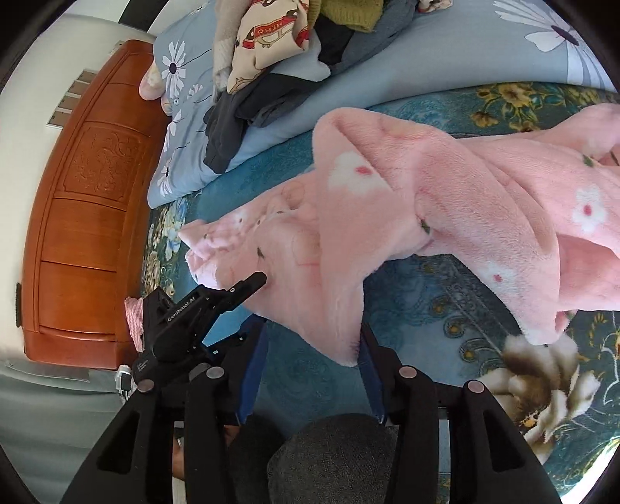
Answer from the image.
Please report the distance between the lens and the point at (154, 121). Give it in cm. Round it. 83 centimetres
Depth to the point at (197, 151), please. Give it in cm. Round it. 48 centimetres
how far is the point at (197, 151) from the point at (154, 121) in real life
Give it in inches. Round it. 30 inches
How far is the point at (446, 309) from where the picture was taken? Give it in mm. 192 millimetres
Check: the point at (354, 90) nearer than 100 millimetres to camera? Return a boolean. false
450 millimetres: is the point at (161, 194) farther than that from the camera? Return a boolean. true
